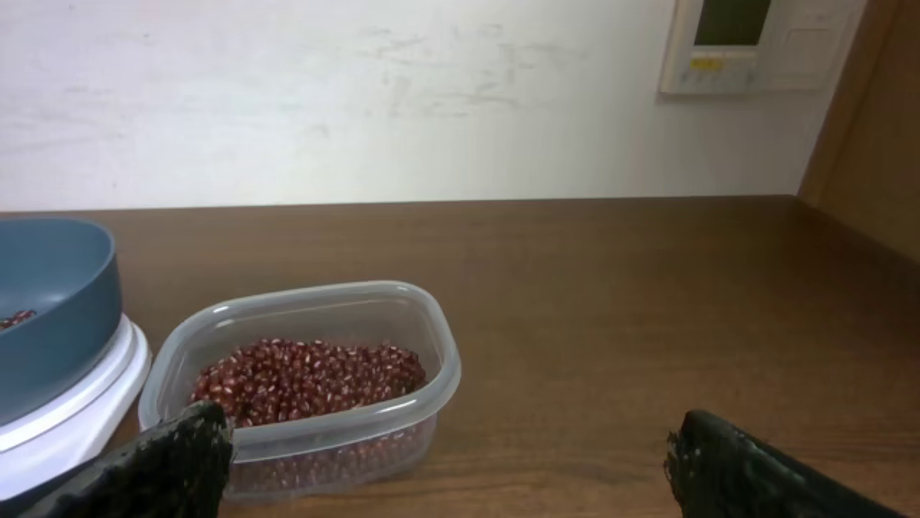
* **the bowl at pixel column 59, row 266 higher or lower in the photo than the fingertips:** higher
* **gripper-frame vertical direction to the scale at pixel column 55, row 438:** down
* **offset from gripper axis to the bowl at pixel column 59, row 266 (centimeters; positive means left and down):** [29, 7]
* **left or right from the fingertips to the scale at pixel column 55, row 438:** left
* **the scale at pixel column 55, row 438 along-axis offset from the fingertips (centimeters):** 12
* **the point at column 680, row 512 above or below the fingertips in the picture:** below
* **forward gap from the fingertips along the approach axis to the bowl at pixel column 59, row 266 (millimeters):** 229
